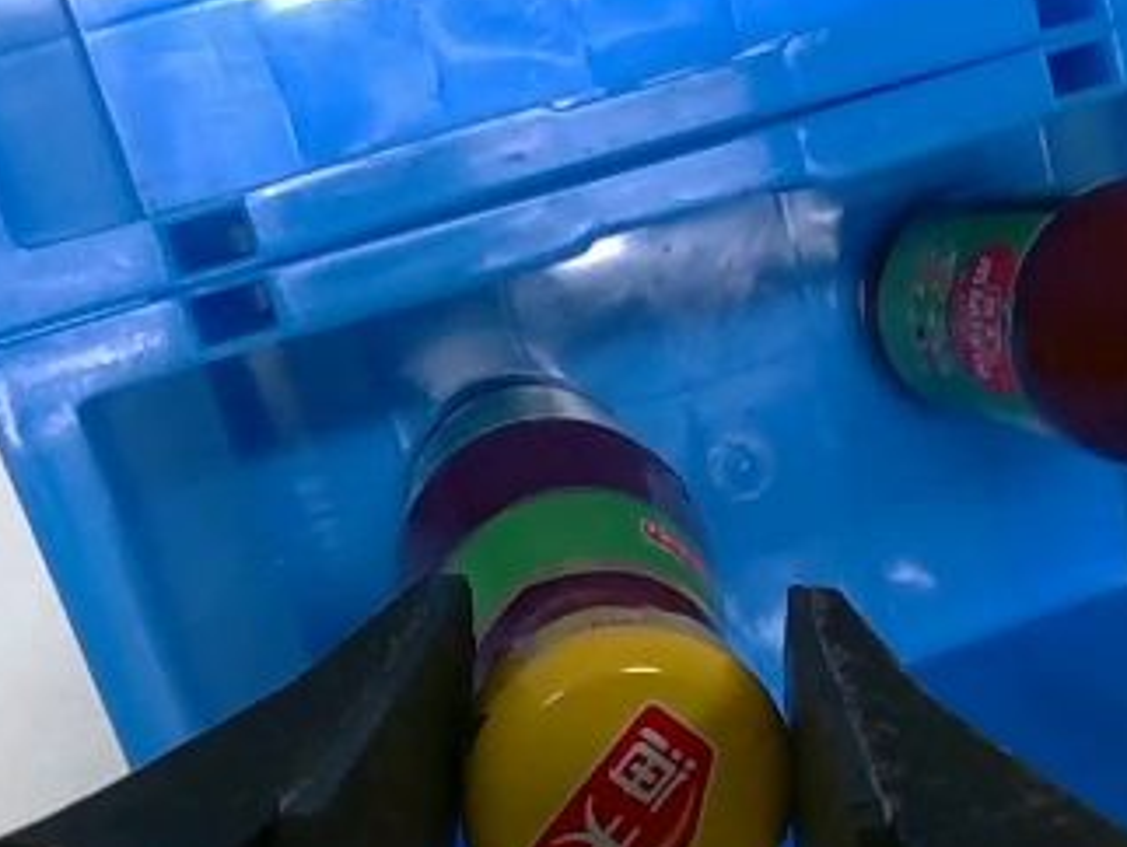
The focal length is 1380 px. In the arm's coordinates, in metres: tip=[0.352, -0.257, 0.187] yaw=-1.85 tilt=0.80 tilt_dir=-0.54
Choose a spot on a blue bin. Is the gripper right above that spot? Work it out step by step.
Blue bin: pixel (372, 8)
Where the gripper would land: (627, 615)
Offset right in the image ≈ -0.020 m
Offset up in the image ≈ 0.095 m
Image right, in the arm's axes = (cos(yaw), sin(yaw)) = (cos(-1.85), sin(-1.85)) = (-0.276, -0.961)
Image up, in the arm's axes = (-sin(yaw), cos(yaw)) = (0.961, -0.276)
Move = offset right * image right + offset up * image up = -0.020 * (-0.276, -0.961) + 0.095 * (0.961, -0.276) = (0.097, -0.007) m
Target = tip + move = (0.352, -0.257) + (0.097, -0.007) = (0.449, -0.264) m
Distance to move = sqrt(0.097^2 + (-0.007)^2) = 0.097 m
Lined up (within 0.02 m)? 0.097 >= 0.02, so no
